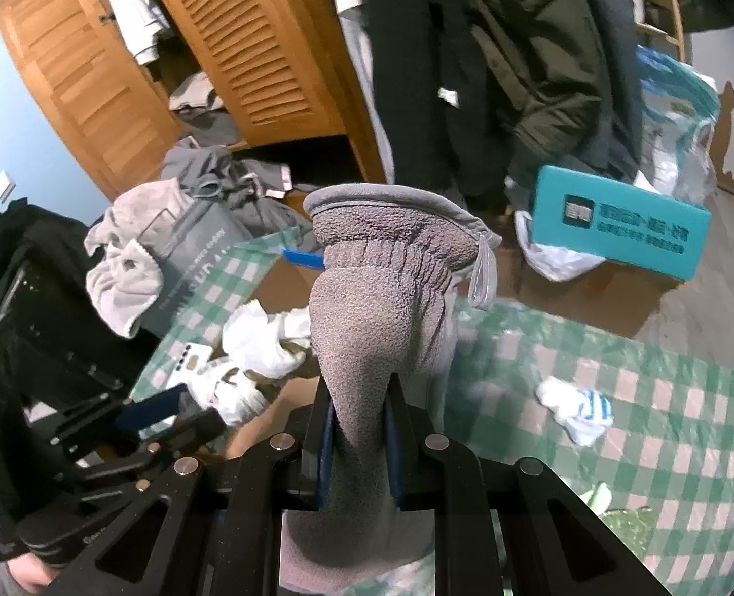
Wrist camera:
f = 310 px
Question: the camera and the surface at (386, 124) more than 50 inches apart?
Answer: No

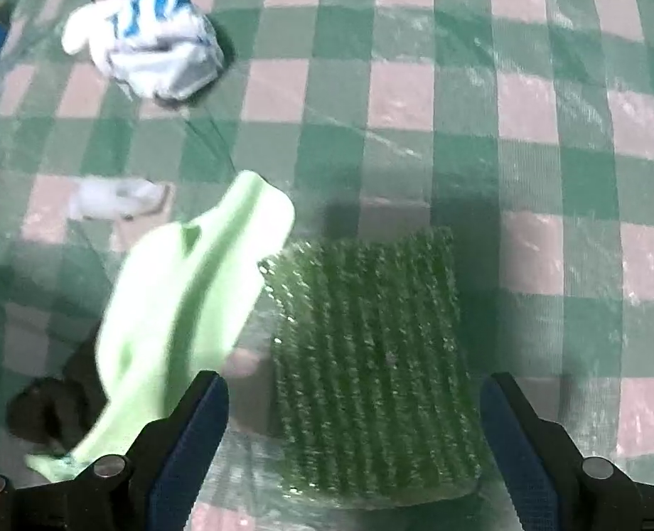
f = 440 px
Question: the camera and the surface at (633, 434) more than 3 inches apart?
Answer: Yes

